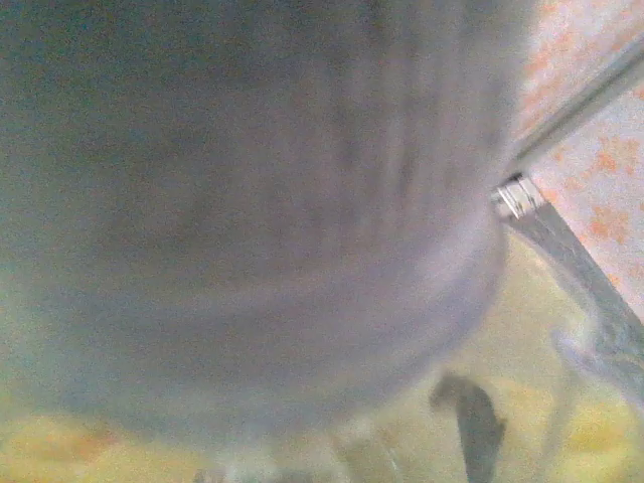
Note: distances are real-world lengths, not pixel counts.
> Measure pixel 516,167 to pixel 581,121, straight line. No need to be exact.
~111 mm
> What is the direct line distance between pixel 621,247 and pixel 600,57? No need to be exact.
~264 mm
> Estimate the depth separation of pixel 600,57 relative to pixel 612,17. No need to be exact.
~77 mm
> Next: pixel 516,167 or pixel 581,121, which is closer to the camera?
Pixel 581,121
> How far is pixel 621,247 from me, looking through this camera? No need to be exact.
~533 mm
